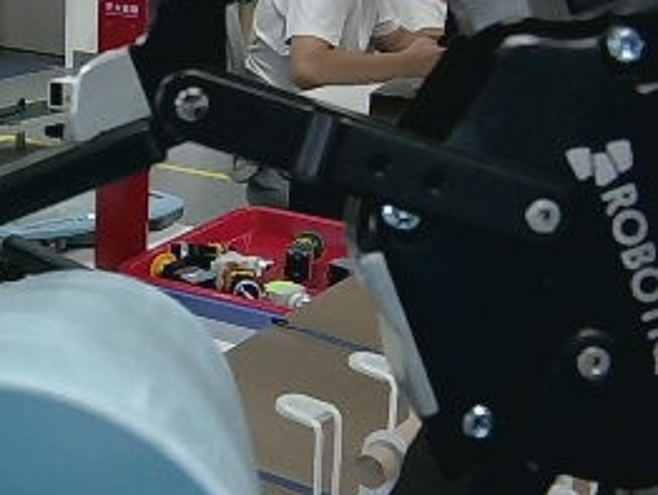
1. How far into the scene is the surface at (485, 473), counting from the camera, in inches?
About 7.7 inches from the camera.
2. Which of the surface at (629, 227) and the surface at (357, 420) is at the front, depth-wise?
Going with the surface at (629, 227).
3. How far is the surface at (551, 43) from where the picture was taken, in inches?
Roughly 7.2 inches.
